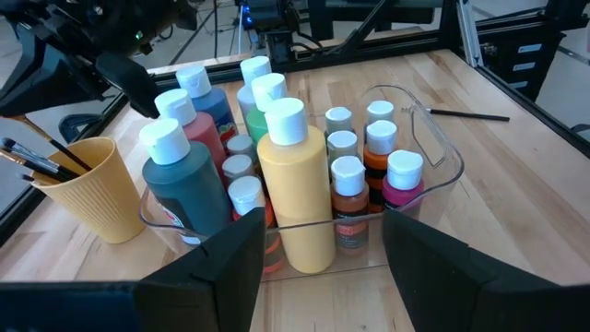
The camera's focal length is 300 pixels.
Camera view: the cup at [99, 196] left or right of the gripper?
left
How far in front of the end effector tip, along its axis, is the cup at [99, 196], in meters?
0.178 meters
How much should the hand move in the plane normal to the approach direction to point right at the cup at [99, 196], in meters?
0.214 meters to the left, 0.075 meters down
